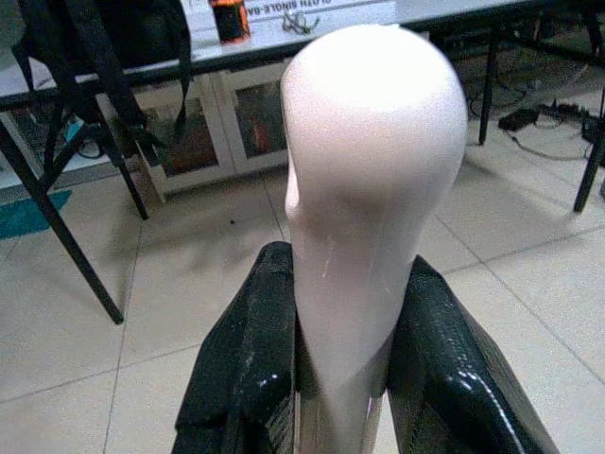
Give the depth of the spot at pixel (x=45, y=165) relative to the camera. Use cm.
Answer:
88.2cm
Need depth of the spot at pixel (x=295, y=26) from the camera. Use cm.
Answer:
78.8cm
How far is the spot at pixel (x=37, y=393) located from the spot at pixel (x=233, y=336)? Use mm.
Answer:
1133mm
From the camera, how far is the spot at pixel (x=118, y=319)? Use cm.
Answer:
105.1cm
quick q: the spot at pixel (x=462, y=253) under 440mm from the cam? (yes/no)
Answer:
no
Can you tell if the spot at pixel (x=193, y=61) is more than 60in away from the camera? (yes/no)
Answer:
no
